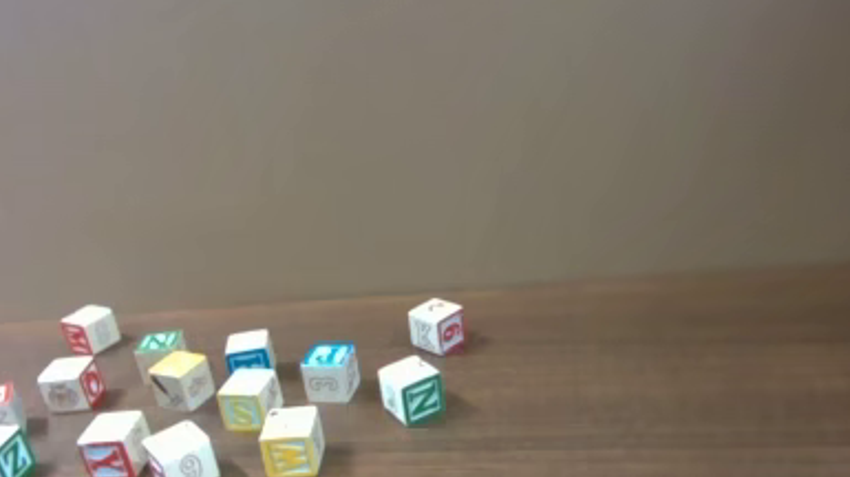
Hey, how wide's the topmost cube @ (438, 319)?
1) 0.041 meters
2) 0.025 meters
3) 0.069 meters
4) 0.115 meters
1
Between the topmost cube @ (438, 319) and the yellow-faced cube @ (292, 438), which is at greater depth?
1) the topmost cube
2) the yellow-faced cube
1
